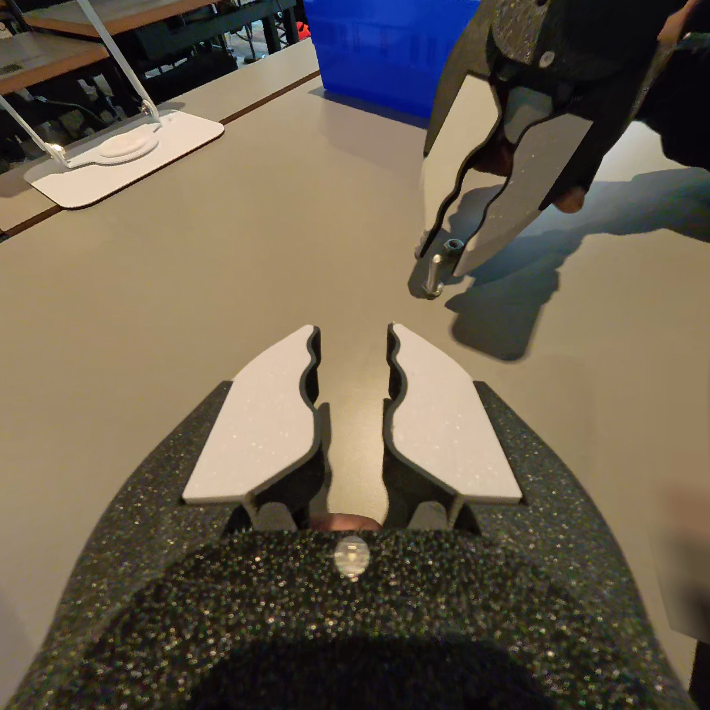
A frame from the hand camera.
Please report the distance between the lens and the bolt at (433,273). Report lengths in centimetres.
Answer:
20.4cm
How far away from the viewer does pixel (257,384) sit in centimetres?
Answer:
9.3cm
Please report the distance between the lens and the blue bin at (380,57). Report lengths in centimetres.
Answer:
36.3cm
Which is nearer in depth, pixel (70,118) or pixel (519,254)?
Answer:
pixel (519,254)
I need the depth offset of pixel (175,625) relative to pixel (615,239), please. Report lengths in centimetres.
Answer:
-19.3cm
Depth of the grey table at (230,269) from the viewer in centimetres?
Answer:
25.7cm
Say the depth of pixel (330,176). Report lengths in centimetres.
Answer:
32.5cm
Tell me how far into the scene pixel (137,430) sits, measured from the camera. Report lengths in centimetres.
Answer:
18.4cm
